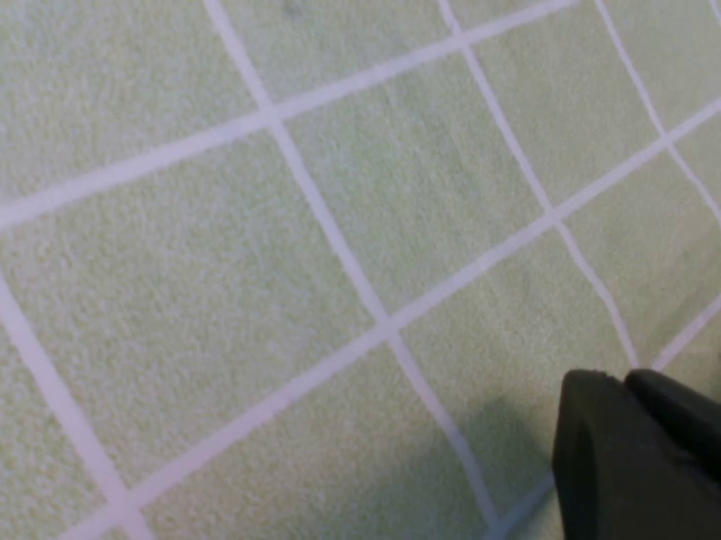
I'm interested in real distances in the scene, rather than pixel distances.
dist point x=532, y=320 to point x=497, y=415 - 0.8 inches
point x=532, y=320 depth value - 5.0 inches
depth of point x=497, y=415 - 4.7 inches
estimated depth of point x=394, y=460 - 4.2 inches
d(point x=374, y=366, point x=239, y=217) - 1.2 inches
